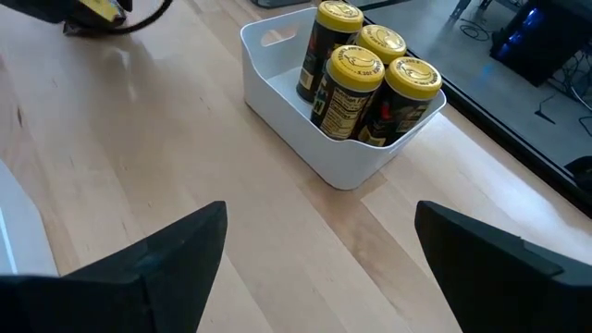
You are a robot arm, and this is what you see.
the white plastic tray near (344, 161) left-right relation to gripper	right
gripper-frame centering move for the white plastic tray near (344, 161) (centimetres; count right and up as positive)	(3, -4)
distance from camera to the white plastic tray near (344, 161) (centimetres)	27
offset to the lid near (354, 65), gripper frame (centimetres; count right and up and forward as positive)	(4, 5, 17)
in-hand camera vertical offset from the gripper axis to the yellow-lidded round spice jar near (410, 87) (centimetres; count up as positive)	3
